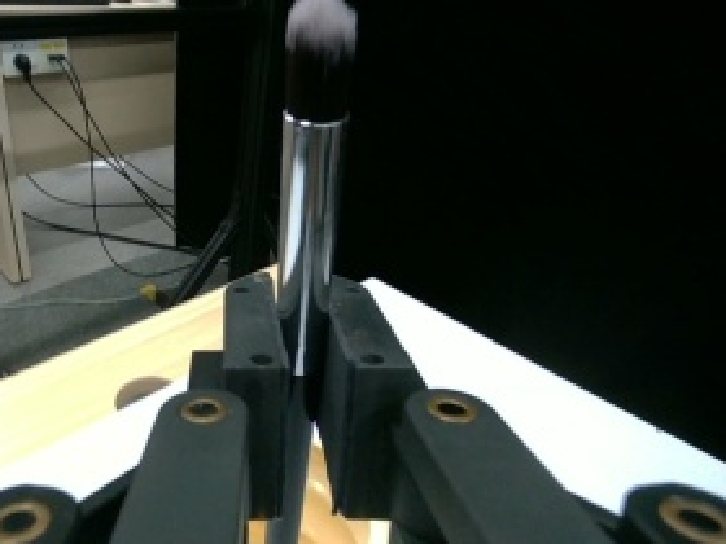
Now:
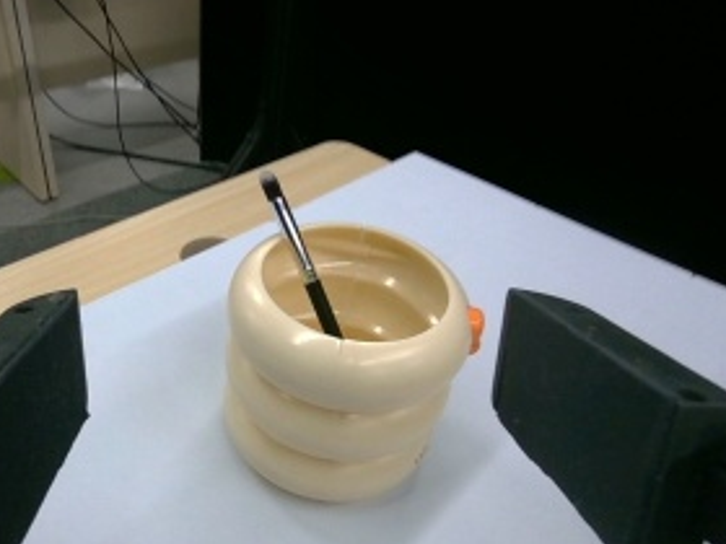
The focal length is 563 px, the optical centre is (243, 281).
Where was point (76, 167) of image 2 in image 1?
[51, 248]
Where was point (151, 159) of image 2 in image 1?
[128, 240]
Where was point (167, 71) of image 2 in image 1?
[145, 155]
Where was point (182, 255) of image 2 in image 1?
[121, 403]
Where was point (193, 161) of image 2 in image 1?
[168, 244]
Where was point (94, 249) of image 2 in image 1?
[22, 393]
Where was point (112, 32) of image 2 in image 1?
[89, 120]
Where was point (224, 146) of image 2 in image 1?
[199, 231]
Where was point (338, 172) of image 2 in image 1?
hidden
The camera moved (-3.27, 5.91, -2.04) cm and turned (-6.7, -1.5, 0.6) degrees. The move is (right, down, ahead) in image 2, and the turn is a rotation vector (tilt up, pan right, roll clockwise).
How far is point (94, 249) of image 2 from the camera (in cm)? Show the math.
Match in image 1: (22, 393)
Lens distortion: small
Corrected for the turn = (22, 393) rotated by (6.7, 1.5, -0.6) degrees = (43, 327)
Shift in y = 327 − 249 = 78 px
Pixels from centre = 327 − 281 = 46 px
Depth = (focal length × move down − pixels from centre × move ahead) ÷ shift = (563 × 5.91 − 46 × (-2.04)) ÷ 78 = (3327.33 − (-93.84)) ÷ 78 = 3421.17 ÷ 78 = 43.9 cm
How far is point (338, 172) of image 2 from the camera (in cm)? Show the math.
Match in image 1: hidden, so can't triangulate
Depth ≈ 55.9 cm
